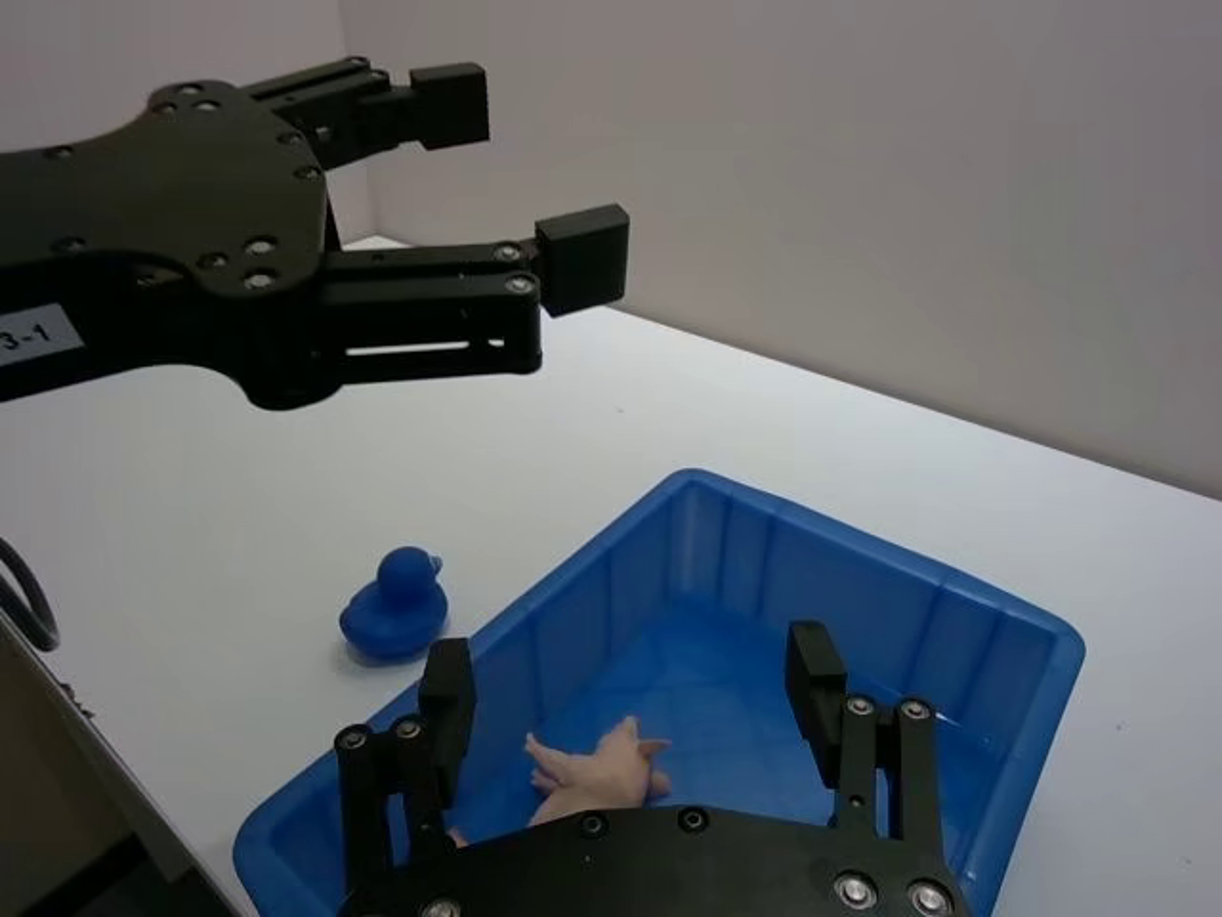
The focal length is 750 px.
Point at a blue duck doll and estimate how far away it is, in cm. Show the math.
Pixel: (398, 608)
Endpoints: (364, 656), (440, 560)
Span in the image = √((440 − 364)² + (656 − 560)²) = 122 px
Real span ≈ 5.5 cm
Depth = focal length × real span ÷ span in the image = 750 × 5.5 ÷ 122 = 33.8 cm
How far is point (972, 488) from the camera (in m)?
0.460
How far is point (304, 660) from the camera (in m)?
0.361
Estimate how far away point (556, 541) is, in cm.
42.7
